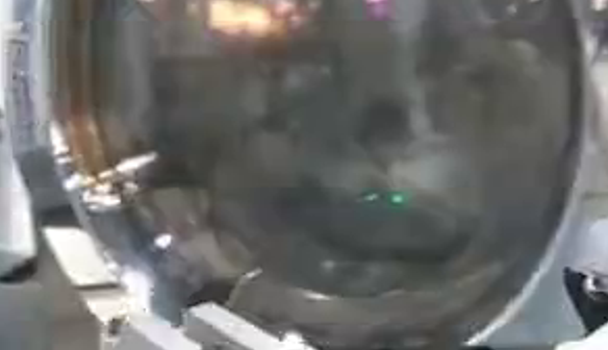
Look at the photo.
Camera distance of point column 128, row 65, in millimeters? Close to 575 mm.
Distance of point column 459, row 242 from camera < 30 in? Yep
